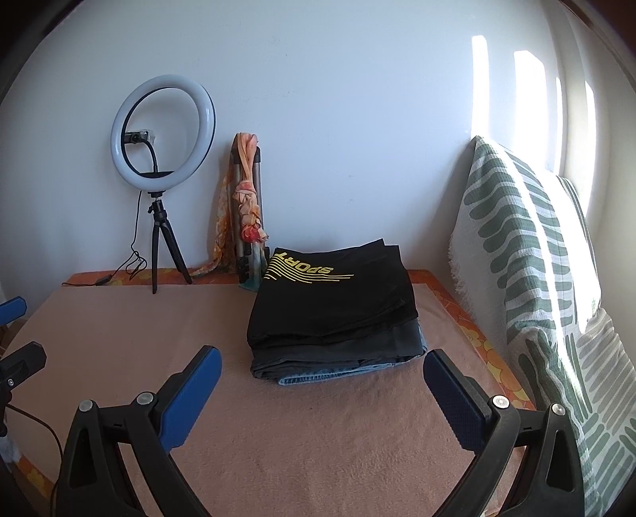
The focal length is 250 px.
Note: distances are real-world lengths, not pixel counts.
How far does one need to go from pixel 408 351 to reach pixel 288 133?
477 mm

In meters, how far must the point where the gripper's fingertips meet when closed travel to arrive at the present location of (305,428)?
0.198

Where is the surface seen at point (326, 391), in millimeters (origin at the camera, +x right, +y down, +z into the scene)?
(7, 159, 310)

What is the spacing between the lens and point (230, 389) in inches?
11.62

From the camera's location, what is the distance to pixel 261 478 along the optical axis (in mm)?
191

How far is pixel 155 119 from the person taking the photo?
1.250 ft

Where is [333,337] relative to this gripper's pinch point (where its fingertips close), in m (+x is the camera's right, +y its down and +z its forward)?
(0.016, 0.046, 0.193)

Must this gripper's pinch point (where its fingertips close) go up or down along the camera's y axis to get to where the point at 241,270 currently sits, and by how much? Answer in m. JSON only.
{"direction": "up", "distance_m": 0.048}

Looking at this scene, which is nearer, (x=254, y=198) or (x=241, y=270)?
(x=254, y=198)

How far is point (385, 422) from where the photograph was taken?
0.268 metres

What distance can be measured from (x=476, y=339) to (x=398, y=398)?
9.27 inches

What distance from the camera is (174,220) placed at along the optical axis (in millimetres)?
518

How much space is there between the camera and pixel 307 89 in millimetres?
413

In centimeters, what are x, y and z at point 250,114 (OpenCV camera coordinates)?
(-15.2, -34.7, 42.7)

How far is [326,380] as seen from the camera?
0.326m

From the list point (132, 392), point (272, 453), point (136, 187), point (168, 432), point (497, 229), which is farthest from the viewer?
point (497, 229)

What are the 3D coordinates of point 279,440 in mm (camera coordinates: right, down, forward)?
(-49, 195, 238)

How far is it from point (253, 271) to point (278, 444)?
1.143ft

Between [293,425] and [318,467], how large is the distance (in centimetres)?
6.4

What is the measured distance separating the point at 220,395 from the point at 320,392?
13.8cm

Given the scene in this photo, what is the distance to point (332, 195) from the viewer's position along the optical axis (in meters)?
0.543

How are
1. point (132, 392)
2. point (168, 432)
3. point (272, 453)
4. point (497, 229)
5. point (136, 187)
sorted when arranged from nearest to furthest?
point (168, 432)
point (272, 453)
point (132, 392)
point (136, 187)
point (497, 229)

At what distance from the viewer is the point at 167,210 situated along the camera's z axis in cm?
50.4

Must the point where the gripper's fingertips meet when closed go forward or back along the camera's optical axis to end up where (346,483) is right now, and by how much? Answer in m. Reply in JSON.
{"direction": "forward", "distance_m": 0.064}

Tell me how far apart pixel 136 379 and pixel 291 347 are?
0.257 metres

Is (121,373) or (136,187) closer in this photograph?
(121,373)

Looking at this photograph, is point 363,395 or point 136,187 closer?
point 363,395
